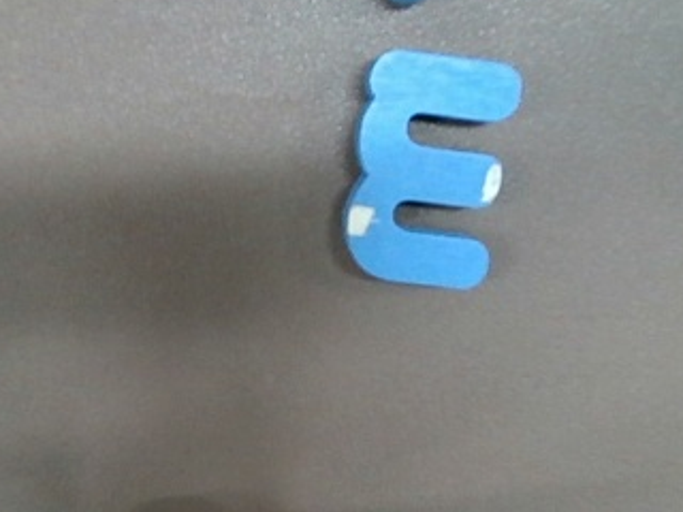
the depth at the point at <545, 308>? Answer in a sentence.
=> In this image, the depth of the point at <545, 308> is roughly 5.8 in.
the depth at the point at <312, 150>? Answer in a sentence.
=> In this image, the depth of the point at <312, 150> is roughly 5.4 in.
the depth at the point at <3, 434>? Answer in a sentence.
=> In this image, the depth of the point at <3, 434> is roughly 5.5 in.
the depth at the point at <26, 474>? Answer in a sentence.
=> In this image, the depth of the point at <26, 474> is roughly 5.5 in.
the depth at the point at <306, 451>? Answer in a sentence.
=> In this image, the depth of the point at <306, 451> is roughly 5.7 in.
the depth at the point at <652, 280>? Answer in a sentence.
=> In this image, the depth of the point at <652, 280> is roughly 5.9 in.
